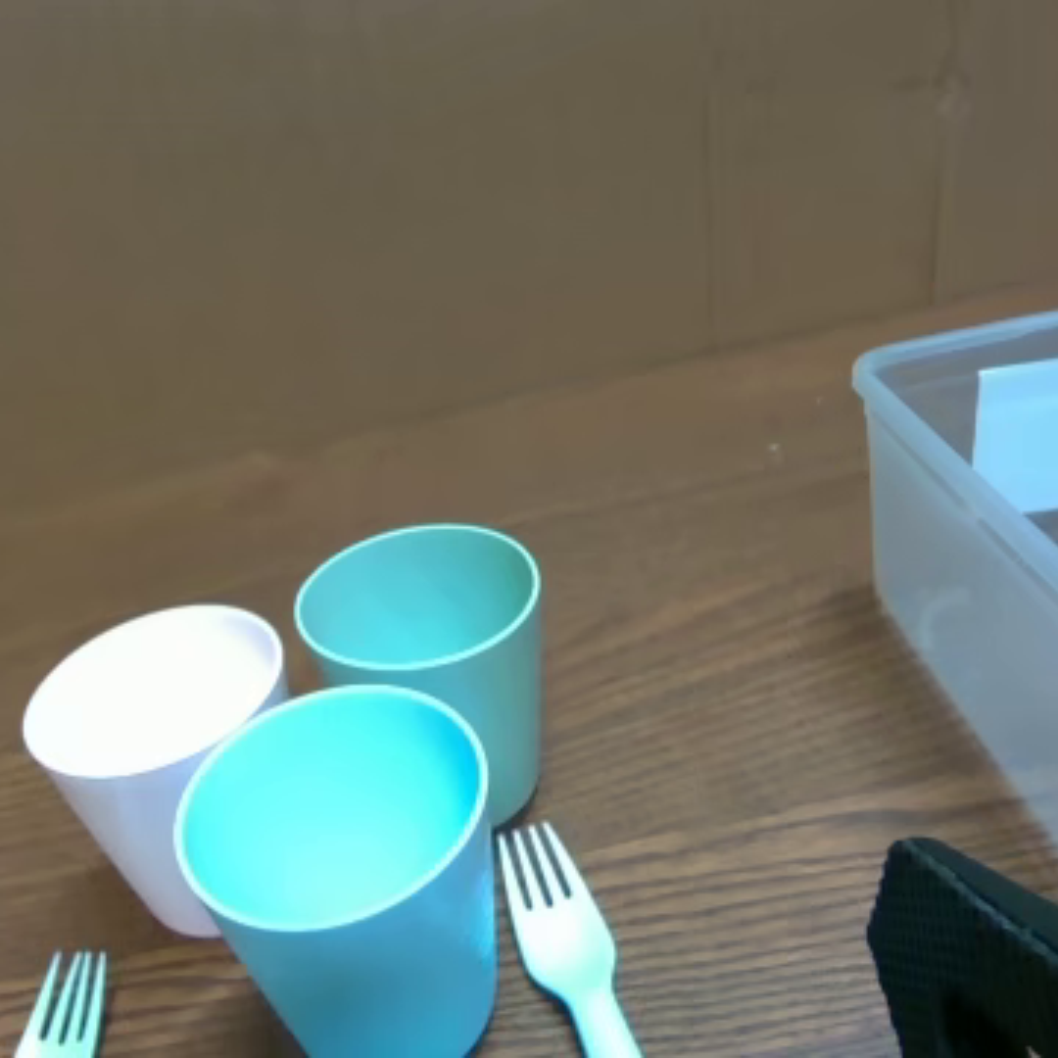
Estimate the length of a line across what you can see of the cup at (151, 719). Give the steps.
Physical size ~ 7.8 cm
Edge pixels: (109, 860), (185, 606)
Apparent size = sqrt((185 - 109)**2 + (860 - 606)**2) = 265 px
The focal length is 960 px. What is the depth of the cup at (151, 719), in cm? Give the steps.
Depth = focal length * physical size / apparent size = 960 * 7.8 / 265 = 28.3 cm
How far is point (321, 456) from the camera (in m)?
0.596
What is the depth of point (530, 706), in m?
0.296
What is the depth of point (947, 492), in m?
0.277
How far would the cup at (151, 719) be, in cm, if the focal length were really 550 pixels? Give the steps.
Depth = focal length * physical size / apparent size = 550 * 7.8 / 265 = 16.2 cm
